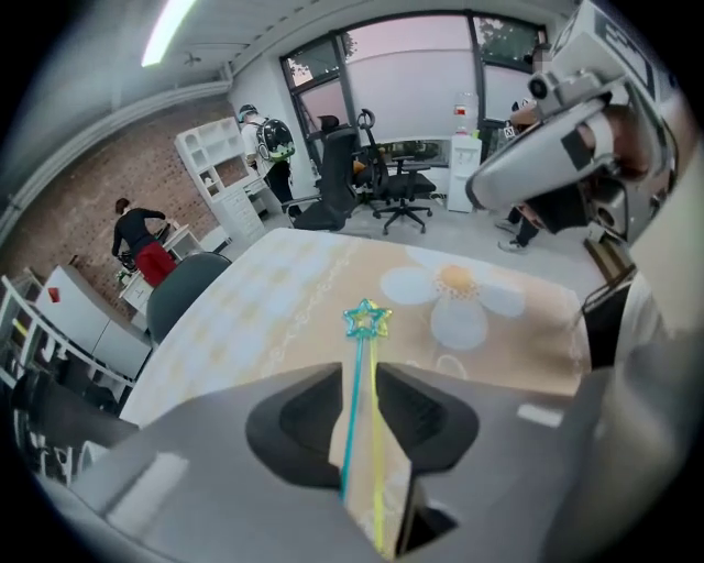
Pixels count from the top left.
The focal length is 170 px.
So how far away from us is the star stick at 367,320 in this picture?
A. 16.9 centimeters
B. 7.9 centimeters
A
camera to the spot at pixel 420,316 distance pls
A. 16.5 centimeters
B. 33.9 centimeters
A
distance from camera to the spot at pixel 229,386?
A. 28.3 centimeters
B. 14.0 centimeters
B
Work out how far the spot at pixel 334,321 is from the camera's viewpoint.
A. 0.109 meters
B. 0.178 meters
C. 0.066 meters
B
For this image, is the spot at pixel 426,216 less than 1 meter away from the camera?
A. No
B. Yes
A
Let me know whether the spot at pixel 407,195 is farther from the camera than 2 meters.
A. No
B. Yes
A
